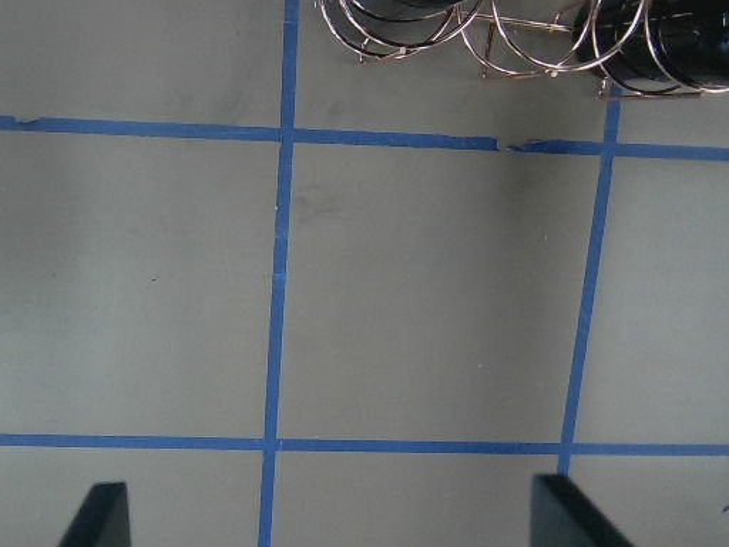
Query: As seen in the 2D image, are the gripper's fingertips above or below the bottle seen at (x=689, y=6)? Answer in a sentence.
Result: The gripper's fingertips appear below the bottle seen at (x=689, y=6) in the 2D image.
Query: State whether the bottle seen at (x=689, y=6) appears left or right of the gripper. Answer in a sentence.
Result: The lateral correction needed for the bottle seen at (x=689, y=6) is to the right.
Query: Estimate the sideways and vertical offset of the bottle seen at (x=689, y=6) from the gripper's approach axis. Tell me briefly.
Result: The gripper should go 7.8 in right and 6.5 in up.
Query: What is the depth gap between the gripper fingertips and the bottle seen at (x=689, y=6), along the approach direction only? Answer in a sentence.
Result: The approach-axis offset between the TCP and the bottle seen at (x=689, y=6) is 7.4 in.
